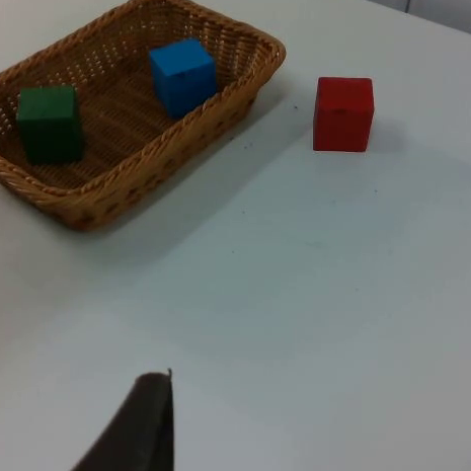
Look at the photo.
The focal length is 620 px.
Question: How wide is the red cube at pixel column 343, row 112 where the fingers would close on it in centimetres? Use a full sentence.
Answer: The width of the red cube at pixel column 343, row 112 is 5.1 centimetres.

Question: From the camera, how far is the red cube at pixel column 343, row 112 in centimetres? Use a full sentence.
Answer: The distance from the camera to the red cube at pixel column 343, row 112 comes out to 55.5 centimetres.

